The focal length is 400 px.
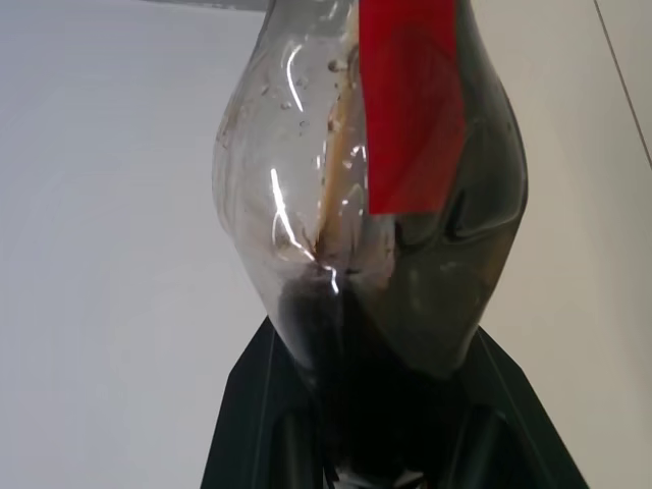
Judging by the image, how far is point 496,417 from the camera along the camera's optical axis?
0.063 m

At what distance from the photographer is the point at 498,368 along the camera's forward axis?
70 mm

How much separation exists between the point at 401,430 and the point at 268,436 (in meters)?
0.022

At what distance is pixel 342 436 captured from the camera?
0.065m

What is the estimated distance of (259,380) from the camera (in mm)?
64

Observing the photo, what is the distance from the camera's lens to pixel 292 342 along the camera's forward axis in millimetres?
64

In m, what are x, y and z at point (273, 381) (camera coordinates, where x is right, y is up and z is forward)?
(-0.008, -0.022, 0.064)

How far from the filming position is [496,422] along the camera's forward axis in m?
0.063

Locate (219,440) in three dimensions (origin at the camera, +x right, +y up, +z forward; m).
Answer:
(-0.015, -0.028, 0.056)

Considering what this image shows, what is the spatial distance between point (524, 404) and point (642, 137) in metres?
0.255

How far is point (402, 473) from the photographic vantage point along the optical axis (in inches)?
2.59

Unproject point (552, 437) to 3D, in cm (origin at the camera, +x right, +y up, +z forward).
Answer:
(3.4, -2.9, 6.0)

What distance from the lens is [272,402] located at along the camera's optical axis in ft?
0.201

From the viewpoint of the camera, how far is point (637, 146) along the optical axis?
236 millimetres
